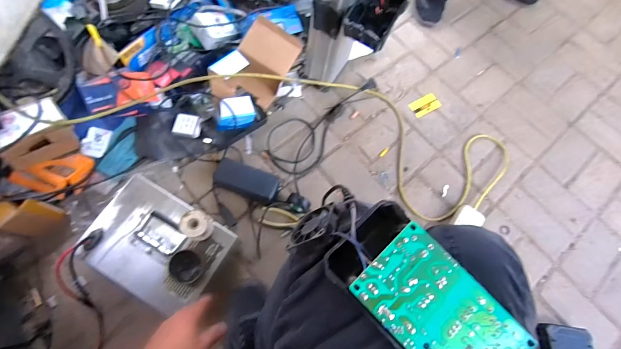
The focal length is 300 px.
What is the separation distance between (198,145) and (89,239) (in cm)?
31.6

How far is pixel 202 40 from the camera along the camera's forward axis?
83.0 centimetres

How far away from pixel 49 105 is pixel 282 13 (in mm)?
587

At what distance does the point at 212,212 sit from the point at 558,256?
877 millimetres

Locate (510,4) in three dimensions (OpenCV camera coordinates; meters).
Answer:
(0.704, -0.598, 1.057)

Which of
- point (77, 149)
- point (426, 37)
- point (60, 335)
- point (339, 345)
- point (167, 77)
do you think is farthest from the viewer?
point (426, 37)

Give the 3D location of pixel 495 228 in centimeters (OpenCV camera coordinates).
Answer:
(47.8, 13.9, 77.6)

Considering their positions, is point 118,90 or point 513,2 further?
point 513,2

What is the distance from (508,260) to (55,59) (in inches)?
39.75

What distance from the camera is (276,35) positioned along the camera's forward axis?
76.5 cm

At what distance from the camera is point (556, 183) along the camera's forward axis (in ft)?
2.728

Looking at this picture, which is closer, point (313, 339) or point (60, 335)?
point (313, 339)

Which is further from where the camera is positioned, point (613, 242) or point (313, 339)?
point (613, 242)

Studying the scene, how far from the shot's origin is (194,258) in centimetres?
59.8

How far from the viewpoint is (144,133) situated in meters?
0.756

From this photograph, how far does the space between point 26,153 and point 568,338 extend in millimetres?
1226

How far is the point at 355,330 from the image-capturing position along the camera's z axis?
316mm

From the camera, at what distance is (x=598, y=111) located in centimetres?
91.7

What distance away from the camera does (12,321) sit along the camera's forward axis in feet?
2.023

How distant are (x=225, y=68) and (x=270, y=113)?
16.6 cm

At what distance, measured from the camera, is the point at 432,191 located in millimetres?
803

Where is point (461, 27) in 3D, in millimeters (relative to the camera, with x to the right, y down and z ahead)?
(503, -492, 1003)

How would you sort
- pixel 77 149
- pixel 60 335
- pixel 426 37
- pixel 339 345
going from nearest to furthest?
pixel 339 345, pixel 60 335, pixel 77 149, pixel 426 37
